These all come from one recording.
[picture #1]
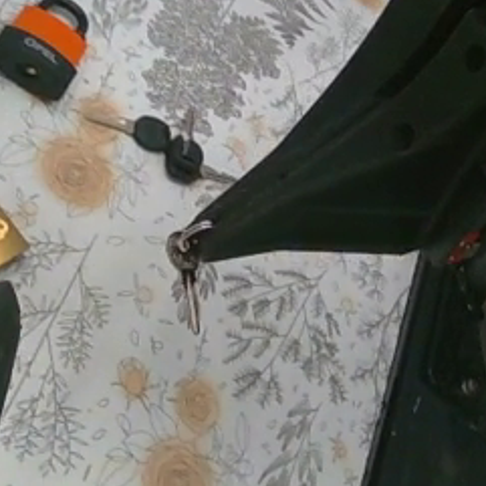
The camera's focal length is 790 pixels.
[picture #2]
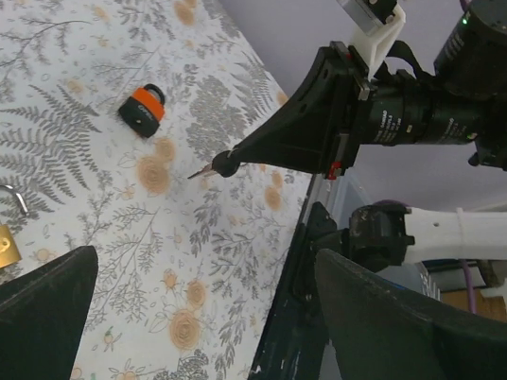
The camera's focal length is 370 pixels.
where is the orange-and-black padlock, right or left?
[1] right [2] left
[2]
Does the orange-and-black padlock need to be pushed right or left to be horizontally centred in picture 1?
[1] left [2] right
[2]
